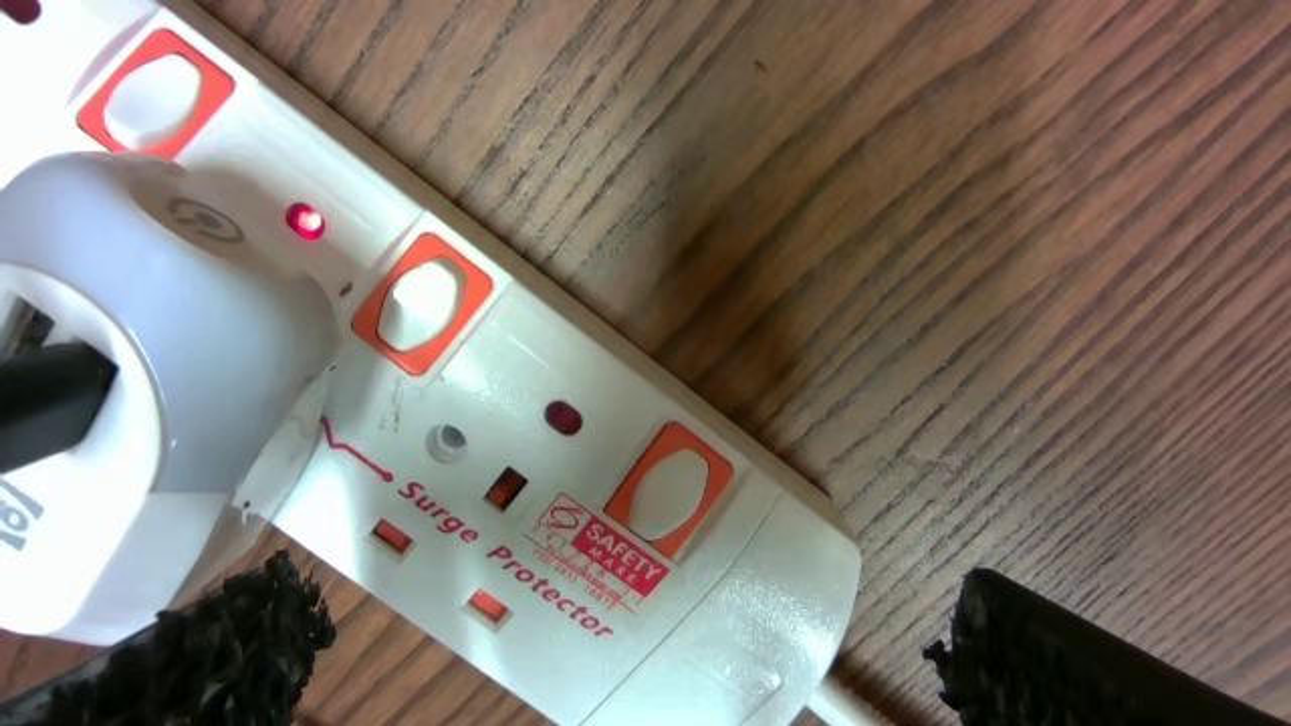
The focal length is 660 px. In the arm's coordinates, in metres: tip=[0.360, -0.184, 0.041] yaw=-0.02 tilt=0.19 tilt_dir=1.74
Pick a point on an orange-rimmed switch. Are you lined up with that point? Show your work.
Orange-rimmed switch: at (670, 491)
Going straight down, the gripper lands at: (644, 522)
Gap right in the image ≈ 0.005 m
Gap up in the image ≈ 0.006 m
Image right, in the arm's axes = (cos(yaw), sin(yaw)) = (cos(-0.02), sin(-0.02)) = (1.000, -0.020)
Image up, in the arm's axes = (-sin(yaw), cos(yaw)) = (0.020, 1.000)
Move = gap right × image right + gap up × image up = 0.005 × (1.000, -0.020) + 0.006 × (0.020, 1.000) = (0.005, 0.006) m
Target = tip + move = (0.360, -0.184) + (0.005, 0.006) = (0.365, -0.178) m
Distance to move = √(0.005² + 0.006²) = 0.008 m
Lined up (within 0.02 m)? 0.008 < 0.02, so yes
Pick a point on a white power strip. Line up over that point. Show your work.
White power strip: at (535, 495)
Going straight down, the gripper lands at: (644, 522)
Gap right in the image ≈ -0.019 m
Gap up in the image ≈ 0.006 m
Image right, in the arm's axes = (cos(yaw), sin(yaw)) = (cos(-0.02), sin(-0.02)) = (1.000, -0.020)
Image up, in the arm's axes = (-sin(yaw), cos(yaw)) = (0.020, 1.000)
Move = gap right × image right + gap up × image up = -0.019 × (1.000, -0.020) + 0.006 × (0.020, 1.000) = (-0.019, 0.006) m
Target = tip + move = (0.360, -0.184) + (-0.019, 0.006) = (0.341, -0.178) m
Distance to move = √((-0.019)² + 0.006²) = 0.01992 m
Lined up before moving (within 0.02 m)? 0.01992 < 0.02, so yes
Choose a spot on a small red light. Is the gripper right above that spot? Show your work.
Small red light: at (307, 222)
Going straight down, the gripper lands at: (644, 522)
Gap right in the image ≈ -0.057 m
Gap up in the image ≈ 0.053 m
Image right, in the arm's axes = (cos(yaw), sin(yaw)) = (cos(-0.02), sin(-0.02)) = (1.000, -0.020)
Image up, in the arm's axes = (-sin(yaw), cos(yaw)) = (0.020, 1.000)
Move = gap right × image right + gap up × image up = -0.057 × (1.000, -0.020) + 0.053 × (0.020, 1.000) = (-0.056, 0.054) m
Target = tip + move = (0.360, -0.184) + (-0.056, 0.054) = (0.304, -0.130) m
Distance to move = √((-0.056)² + 0.054²) = 0.078 m
Lined up (within 0.02 m)? 0.078 ≥ 0.02, so no
